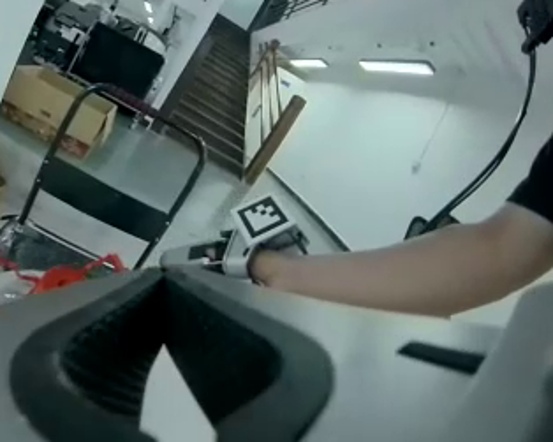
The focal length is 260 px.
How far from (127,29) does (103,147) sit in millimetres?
1782

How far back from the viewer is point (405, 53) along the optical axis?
3236 millimetres

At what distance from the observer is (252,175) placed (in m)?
3.41

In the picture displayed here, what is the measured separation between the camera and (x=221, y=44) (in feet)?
15.45

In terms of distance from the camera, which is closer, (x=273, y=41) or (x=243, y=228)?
(x=243, y=228)

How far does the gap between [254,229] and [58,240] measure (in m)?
0.94

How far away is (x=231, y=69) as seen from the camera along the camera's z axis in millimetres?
4498

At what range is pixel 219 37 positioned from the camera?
190.38 inches

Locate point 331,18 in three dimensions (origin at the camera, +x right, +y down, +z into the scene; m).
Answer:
(0.986, -2.651, 3.174)

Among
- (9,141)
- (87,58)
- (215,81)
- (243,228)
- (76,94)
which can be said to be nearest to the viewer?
(243,228)

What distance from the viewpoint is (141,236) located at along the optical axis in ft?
2.99

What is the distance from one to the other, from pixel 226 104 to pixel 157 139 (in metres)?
1.77

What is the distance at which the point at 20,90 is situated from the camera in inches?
32.52

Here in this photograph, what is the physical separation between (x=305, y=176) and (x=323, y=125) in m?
0.97

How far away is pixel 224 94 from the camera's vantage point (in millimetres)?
3953

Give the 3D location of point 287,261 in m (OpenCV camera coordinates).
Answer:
(0.014, 0.047, 0.333)

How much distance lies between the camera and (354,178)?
3.86m

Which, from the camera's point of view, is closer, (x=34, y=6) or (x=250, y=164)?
(x=34, y=6)

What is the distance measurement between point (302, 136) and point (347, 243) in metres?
2.36

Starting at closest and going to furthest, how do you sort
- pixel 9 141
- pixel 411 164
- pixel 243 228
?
pixel 243 228, pixel 9 141, pixel 411 164

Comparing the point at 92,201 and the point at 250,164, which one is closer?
the point at 92,201

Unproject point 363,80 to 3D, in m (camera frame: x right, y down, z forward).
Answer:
(1.573, -2.179, 4.207)

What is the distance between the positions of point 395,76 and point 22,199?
15.062ft
